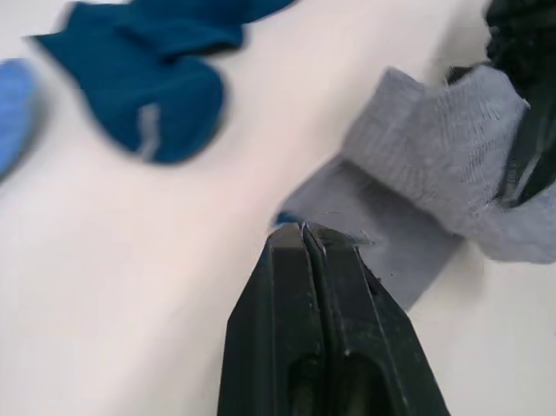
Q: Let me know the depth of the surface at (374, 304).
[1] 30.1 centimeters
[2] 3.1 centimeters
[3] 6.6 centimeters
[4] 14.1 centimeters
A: 3
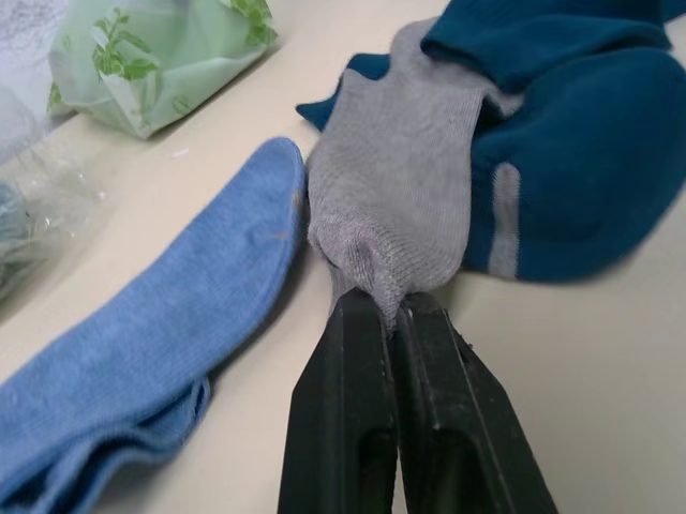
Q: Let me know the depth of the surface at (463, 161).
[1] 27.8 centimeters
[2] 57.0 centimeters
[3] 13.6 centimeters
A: 3
